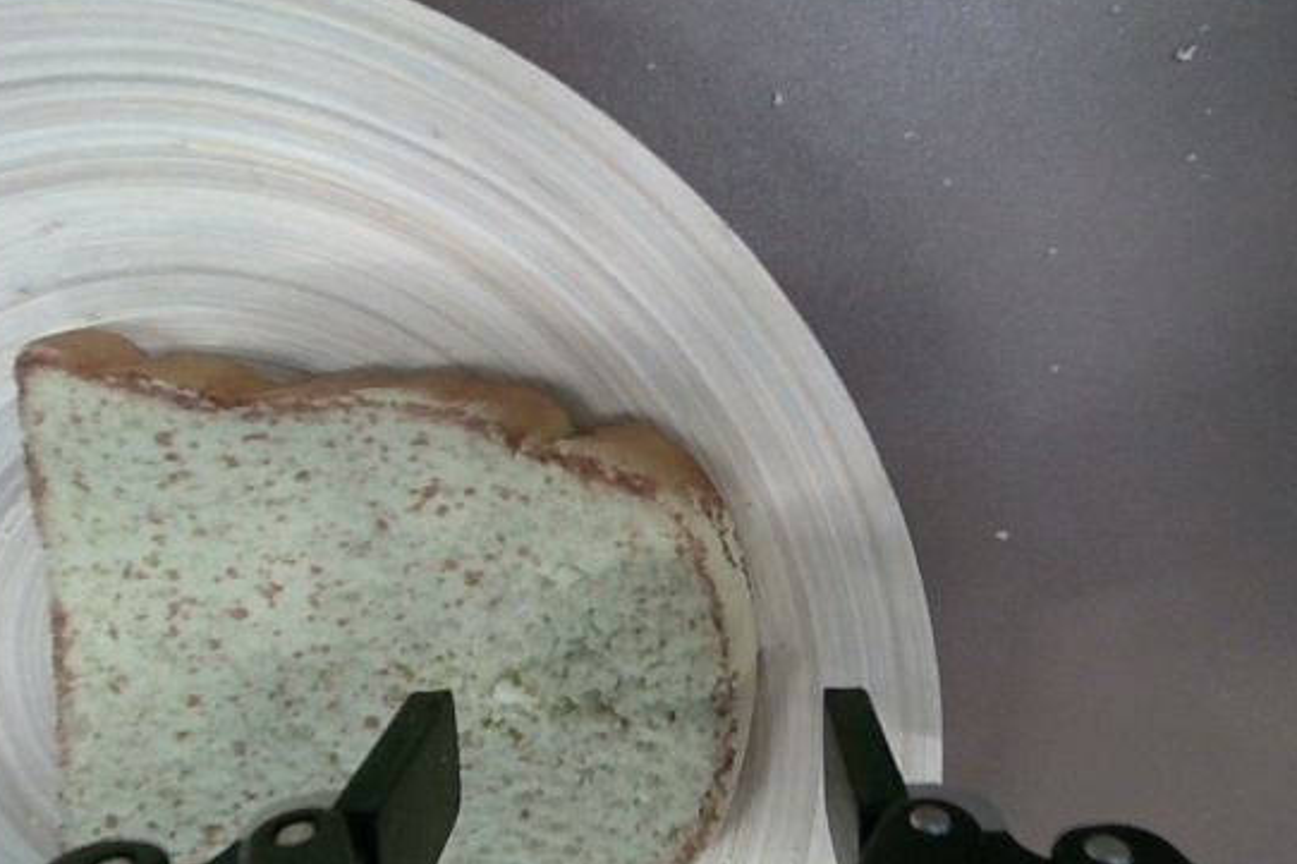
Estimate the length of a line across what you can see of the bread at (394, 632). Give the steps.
Actual span: about 13.8 cm
Edge pixels: (51, 592), (754, 675)
Span in pixels = sqrt((754 - 51)^2 + (675 - 592)^2) = 708 px
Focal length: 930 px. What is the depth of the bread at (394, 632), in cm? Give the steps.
Depth = focal length * actual span / span in pixels = 930 * 13.8 / 708 = 18.1 cm
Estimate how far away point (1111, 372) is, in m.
0.20
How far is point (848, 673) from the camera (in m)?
0.17
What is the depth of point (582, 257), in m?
0.16
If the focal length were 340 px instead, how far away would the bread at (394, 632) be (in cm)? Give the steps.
Depth = focal length * actual span / span in pixels = 340 * 13.8 / 708 = 6.6 cm
